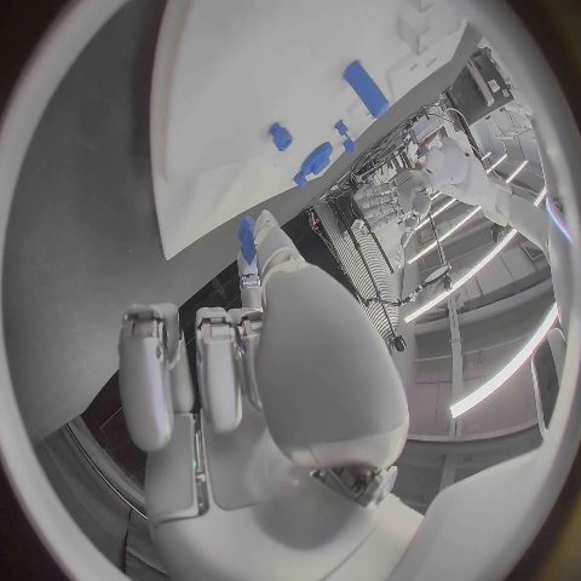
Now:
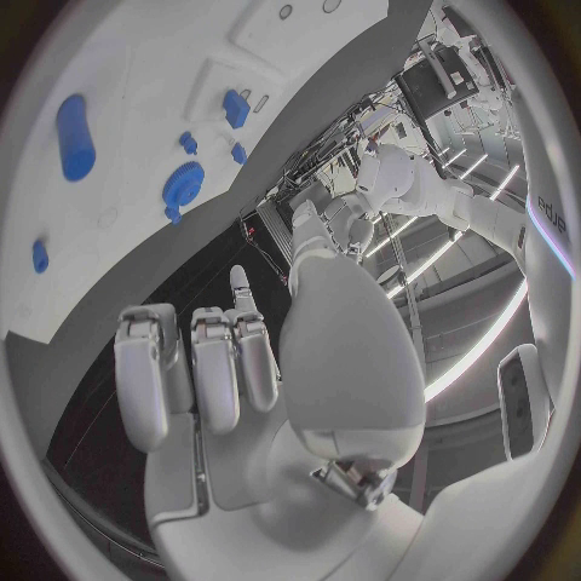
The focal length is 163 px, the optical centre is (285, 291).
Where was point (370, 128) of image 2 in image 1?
[422, 134]
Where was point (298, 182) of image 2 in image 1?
[358, 180]
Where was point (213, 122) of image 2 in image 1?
[350, 116]
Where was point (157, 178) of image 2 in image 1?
[312, 145]
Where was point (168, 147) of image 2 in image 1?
[330, 125]
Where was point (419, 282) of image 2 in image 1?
[461, 294]
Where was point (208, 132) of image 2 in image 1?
[345, 124]
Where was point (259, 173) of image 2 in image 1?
[338, 167]
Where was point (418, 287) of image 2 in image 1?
[459, 299]
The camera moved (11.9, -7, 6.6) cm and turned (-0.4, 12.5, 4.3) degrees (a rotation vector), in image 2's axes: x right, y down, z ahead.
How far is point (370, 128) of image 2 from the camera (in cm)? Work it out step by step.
Same point in image 1: (422, 134)
Lens distortion: too large to triangulate
Depth by eye ≈ 59.4 cm
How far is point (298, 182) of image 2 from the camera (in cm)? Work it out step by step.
Same point in image 1: (358, 180)
Lens distortion: too large to triangulate
Depth by eye ≈ 71.2 cm
